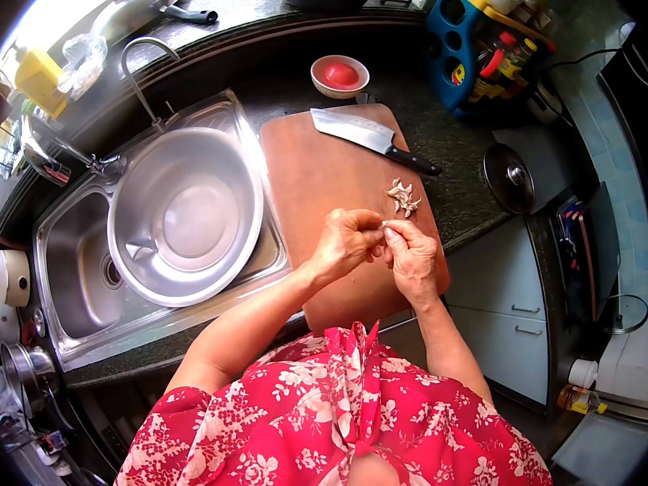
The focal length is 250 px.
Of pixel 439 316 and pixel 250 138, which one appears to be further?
pixel 250 138

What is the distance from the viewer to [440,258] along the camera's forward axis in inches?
16.49

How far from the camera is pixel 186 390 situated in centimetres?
18.4

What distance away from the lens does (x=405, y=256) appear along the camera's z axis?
29.6 cm

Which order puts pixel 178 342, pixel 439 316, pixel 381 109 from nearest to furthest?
pixel 439 316 → pixel 178 342 → pixel 381 109

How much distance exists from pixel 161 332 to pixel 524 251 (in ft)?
3.14

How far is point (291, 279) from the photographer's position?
0.28 m

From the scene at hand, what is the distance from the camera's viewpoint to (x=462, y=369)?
271mm

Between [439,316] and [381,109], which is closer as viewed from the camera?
[439,316]

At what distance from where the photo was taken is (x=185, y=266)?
0.47 metres

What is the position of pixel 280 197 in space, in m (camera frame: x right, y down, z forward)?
(-0.071, -0.075, 0.400)

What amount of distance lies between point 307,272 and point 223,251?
0.883 ft

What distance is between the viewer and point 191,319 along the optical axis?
0.39 metres

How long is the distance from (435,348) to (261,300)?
237 millimetres

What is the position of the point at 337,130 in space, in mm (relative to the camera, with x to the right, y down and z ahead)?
(24, -207, 424)

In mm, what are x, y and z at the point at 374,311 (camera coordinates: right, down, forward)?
(86, 116, 407)

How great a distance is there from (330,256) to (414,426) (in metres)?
0.20

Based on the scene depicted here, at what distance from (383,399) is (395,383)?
2.0 cm

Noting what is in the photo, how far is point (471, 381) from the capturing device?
0.26 m

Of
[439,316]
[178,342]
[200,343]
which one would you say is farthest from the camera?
[178,342]

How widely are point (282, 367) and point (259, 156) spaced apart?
37.4 cm

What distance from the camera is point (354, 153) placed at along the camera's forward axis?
42.5 centimetres

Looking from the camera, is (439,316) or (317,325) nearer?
(439,316)
